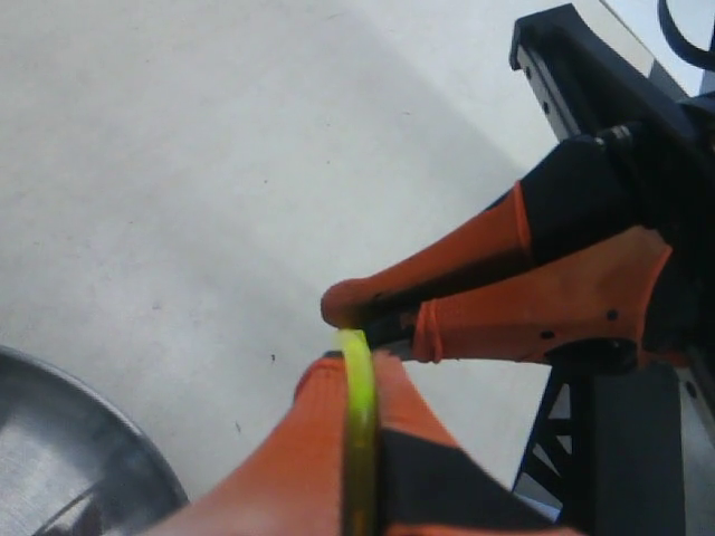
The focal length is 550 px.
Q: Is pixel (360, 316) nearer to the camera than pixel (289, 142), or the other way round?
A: Pixel (360, 316)
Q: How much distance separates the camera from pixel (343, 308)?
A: 15.2 centimetres
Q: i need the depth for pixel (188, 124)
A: 30.8 centimetres
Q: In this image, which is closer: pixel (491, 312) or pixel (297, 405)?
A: Pixel (297, 405)
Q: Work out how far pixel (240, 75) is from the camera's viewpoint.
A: 33.9 centimetres
